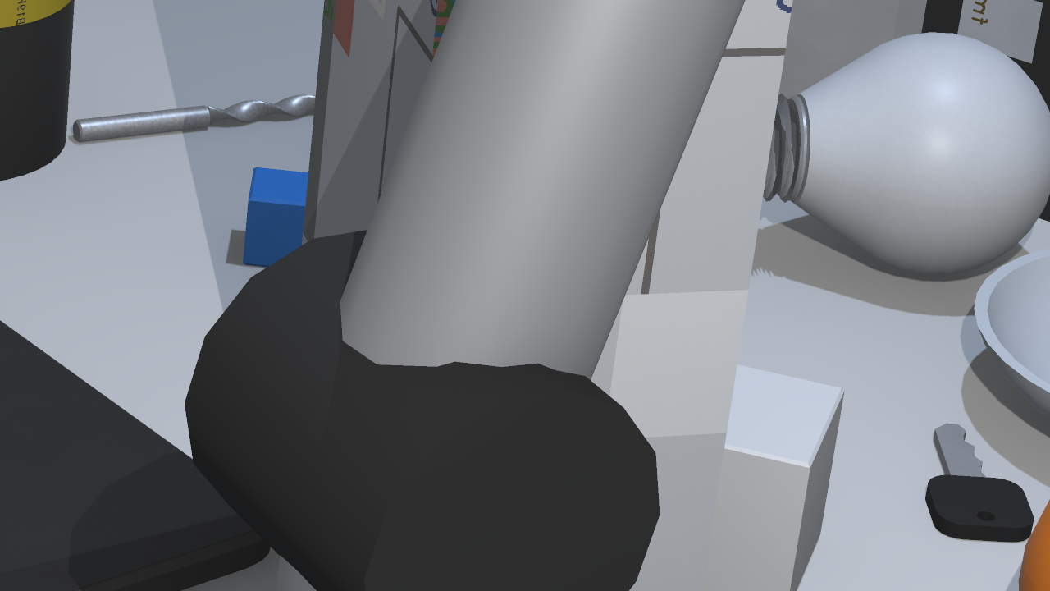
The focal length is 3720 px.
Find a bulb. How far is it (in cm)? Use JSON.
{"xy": [918, 153], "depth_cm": 86.3}
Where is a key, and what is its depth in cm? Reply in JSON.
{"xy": [974, 495], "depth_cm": 79.6}
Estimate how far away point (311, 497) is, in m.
0.577
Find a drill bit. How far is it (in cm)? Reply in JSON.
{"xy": [186, 118], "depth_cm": 92.2}
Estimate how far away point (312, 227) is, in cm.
71.7
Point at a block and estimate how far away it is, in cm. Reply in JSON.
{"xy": [274, 215], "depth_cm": 85.7}
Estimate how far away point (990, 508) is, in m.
0.791
